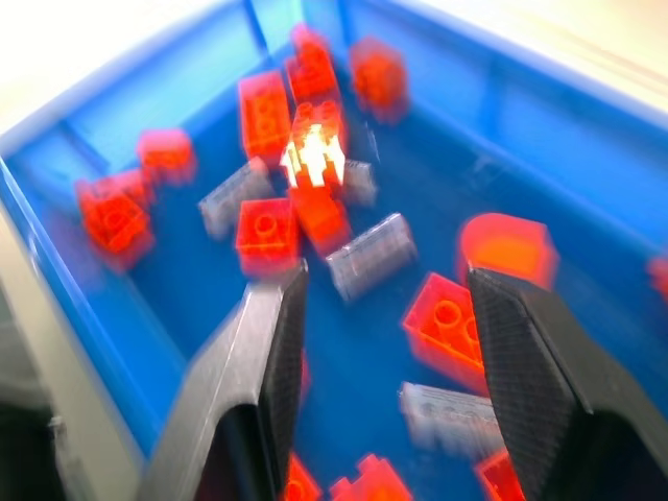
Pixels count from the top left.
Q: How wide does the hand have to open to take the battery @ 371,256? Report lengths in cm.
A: 2.3cm
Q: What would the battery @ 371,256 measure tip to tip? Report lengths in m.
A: 0.045m
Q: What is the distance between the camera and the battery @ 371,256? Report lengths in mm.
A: 197mm
